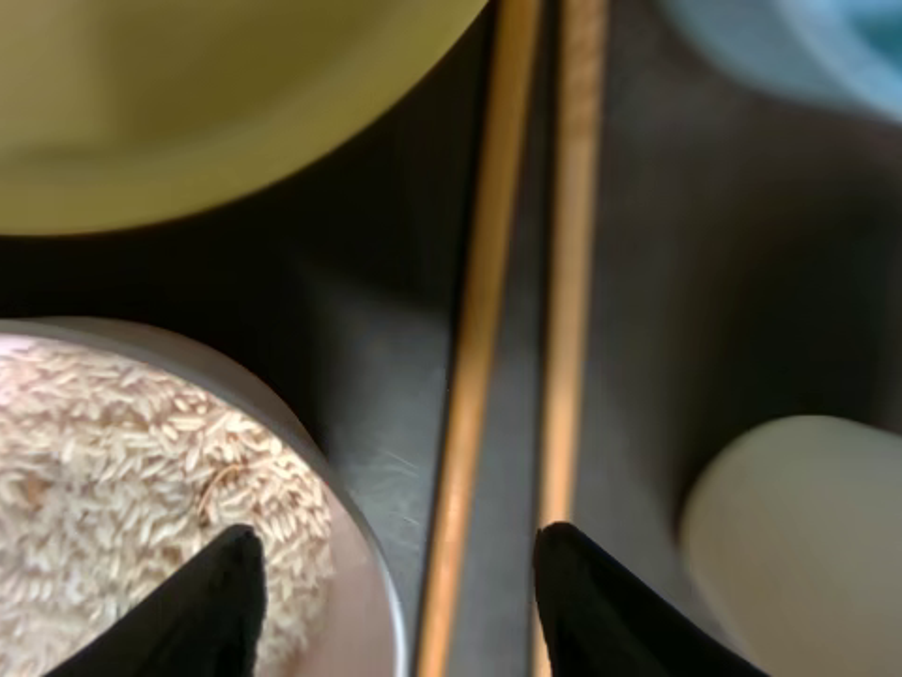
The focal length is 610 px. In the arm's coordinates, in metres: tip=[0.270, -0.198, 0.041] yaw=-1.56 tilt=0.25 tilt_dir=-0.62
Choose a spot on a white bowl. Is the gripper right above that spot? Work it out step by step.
White bowl: pixel (354, 548)
Where the gripper would land: (360, 434)
Gap right in the image ~ -0.002 m
Gap up in the image ~ -0.021 m
Image right, in the arm's axes = (cos(yaw), sin(yaw)) = (cos(-1.56), sin(-1.56)) = (0.011, -1.000)
Image up, in the arm's axes = (-sin(yaw), cos(yaw)) = (1.000, 0.011)
Move = gap right * image right + gap up * image up = -0.002 * (0.011, -1.000) + (-0.021) * (1.000, 0.011) = (-0.021, 0.002) m
Target = tip + move = (0.270, -0.198) + (-0.021, 0.002) = (0.249, -0.196) m
Length of the move = sqrt((-0.021)**2 + 0.002**2) = 0.021 m
Lined up (within 0.02 m)? 0.021 >= 0.02, so no
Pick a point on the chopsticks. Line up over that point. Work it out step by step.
Chopsticks: pixel (487, 273)
Where the gripper would land: (360, 434)
Gap right in the image ~ 0.027 m
Gap up in the image ~ 0.038 m
Image right, in the arm's axes = (cos(yaw), sin(yaw)) = (cos(-1.56), sin(-1.56)) = (0.011, -1.000)
Image up, in the arm's axes = (-sin(yaw), cos(yaw)) = (1.000, 0.011)
Move = gap right * image right + gap up * image up = 0.027 * (0.011, -1.000) + 0.038 * (1.000, 0.011) = (0.038, -0.027) m
Target = tip + move = (0.270, -0.198) + (0.038, -0.027) = (0.308, -0.225) m
Length of the move = sqrt(0.038**2 + (-0.027)**2) = 0.047 m
Already lined up (within 0.02 m)? 0.047 >= 0.02, so no
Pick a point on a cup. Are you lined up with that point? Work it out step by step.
Cup: pixel (840, 548)
Where the gripper would land: (360, 434)
Gap right in the image ~ 0.086 m
Gap up in the image ~ -0.009 m
Image right, in the arm's axes = (cos(yaw), sin(yaw)) = (cos(-1.56), sin(-1.56)) = (0.011, -1.000)
Image up, in the arm's axes = (-sin(yaw), cos(yaw)) = (1.000, 0.011)
Move = gap right * image right + gap up * image up = 0.086 * (0.011, -1.000) + (-0.009) * (1.000, 0.011) = (-0.008, -0.086) m
Target = tip + move = (0.270, -0.198) + (-0.008, -0.086) = (0.262, -0.284) m
Length of the move = sqrt((-0.008)**2 + (-0.086)**2) = 0.086 m
Lined up (within 0.02 m)? 0.086 >= 0.02, so no
